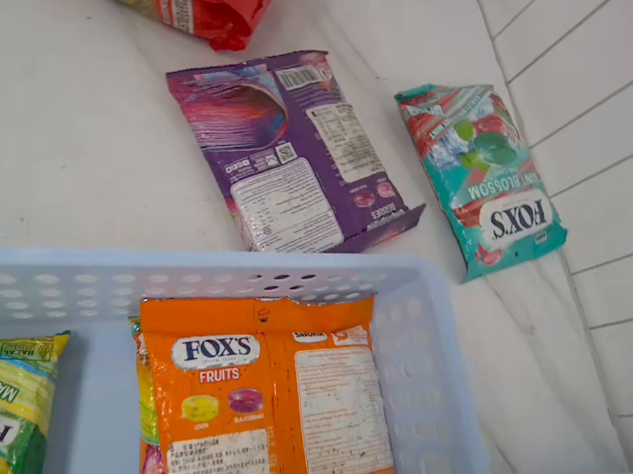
Measured from the camera, the point at 72,233 is 9.3 in away.
The depth at the point at 566,373 is 14.9 in.
Measured from the camera, the farther of the point at 555,181 and the point at 308,217 is the point at 555,181.
Relative to the camera, the point at 603,76 sits at a depth of 17.7 in.
As far as I can tell, the point at 158,355 is 7.7 in from the camera.
